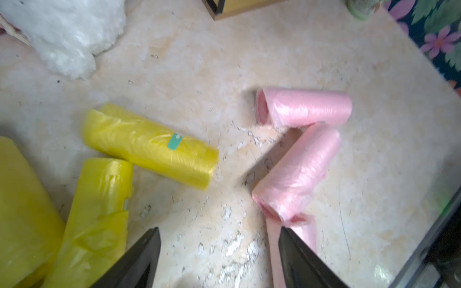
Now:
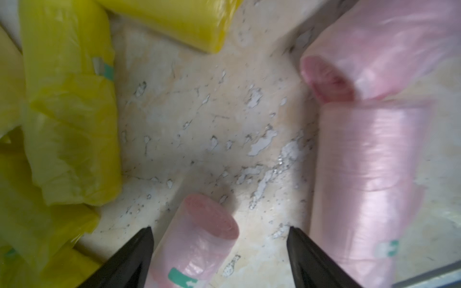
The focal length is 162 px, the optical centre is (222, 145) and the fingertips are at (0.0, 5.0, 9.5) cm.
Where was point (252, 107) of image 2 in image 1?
[226, 219]
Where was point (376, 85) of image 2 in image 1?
[288, 214]
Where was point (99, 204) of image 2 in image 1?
out of view
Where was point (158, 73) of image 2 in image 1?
[161, 199]
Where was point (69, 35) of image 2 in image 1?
[115, 190]
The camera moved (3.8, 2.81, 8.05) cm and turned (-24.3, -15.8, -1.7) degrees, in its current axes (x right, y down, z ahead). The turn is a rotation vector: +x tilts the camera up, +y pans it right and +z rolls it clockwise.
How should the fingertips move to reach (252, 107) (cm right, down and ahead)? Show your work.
In image 1: (226, 219)
Lens distortion: small, but non-square pixels can throw off triangulation
Depth by eye: about 13.5 cm
Right of the camera: about 2.5 cm
Down from the camera: about -3.0 cm
From the fingertips = (right, down, depth) - fingertips = (2.5, -3.0, 13.5) - (0.0, 5.0, 9.5) = (2.5, -8.0, 4.0) cm
Would closing now pinch that exact spot? no
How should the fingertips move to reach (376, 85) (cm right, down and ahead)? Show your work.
In image 1: (288, 214)
Lens distortion: small, but non-square pixels can throw off triangulation
Depth by eye: about 8.3 cm
Right of the camera: about 8.0 cm
Down from the camera: about -2.9 cm
From the fingertips = (right, down, depth) - fingertips = (8.0, -2.9, 8.3) - (0.0, 5.0, 9.5) = (8.0, -7.9, -1.2) cm
Would closing now pinch that exact spot? no
